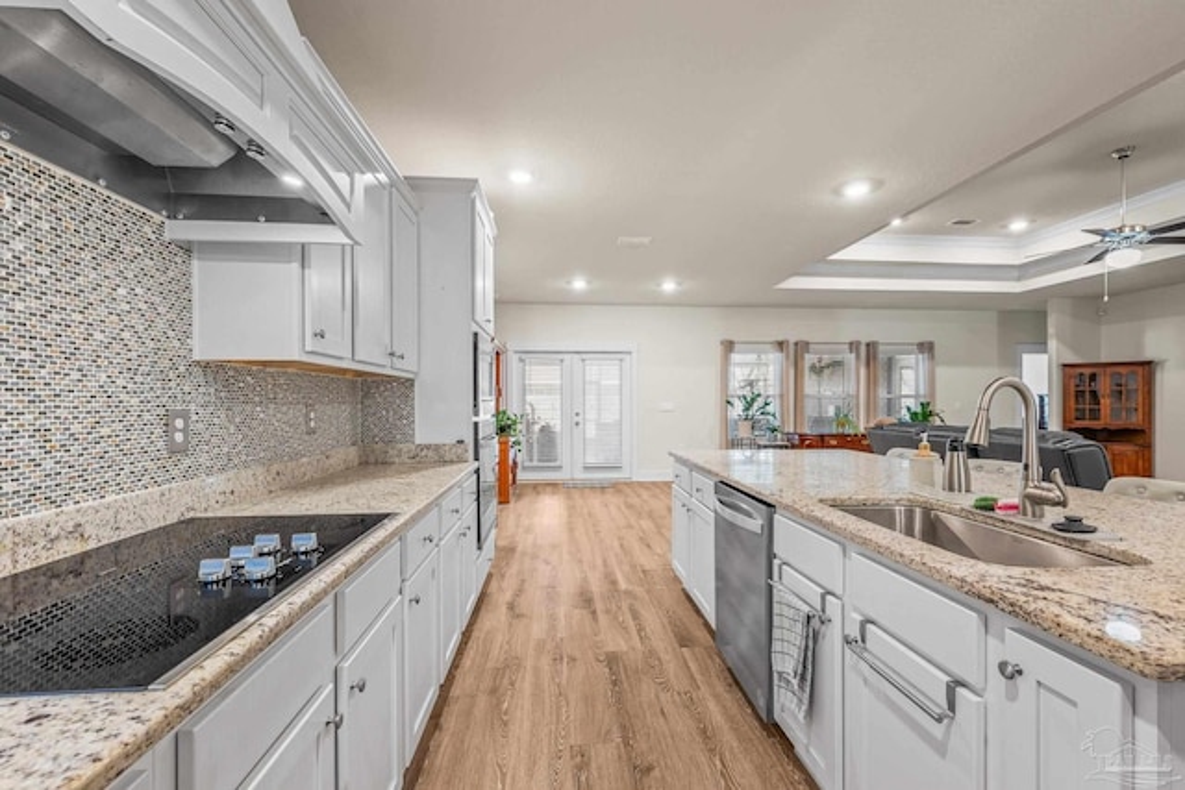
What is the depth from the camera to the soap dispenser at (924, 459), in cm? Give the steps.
Edges: (924, 432), (925, 486)
True size parallel to the image plane ≈ 20.1 cm
Size in pixels = √((925 − 924)² + (486 − 432)²) = 54 px
Focal length ≈ 530 px
Depth = focal length × true size ÷ size in pixels = 530 × 20.1 ÷ 54 = 197.3 cm
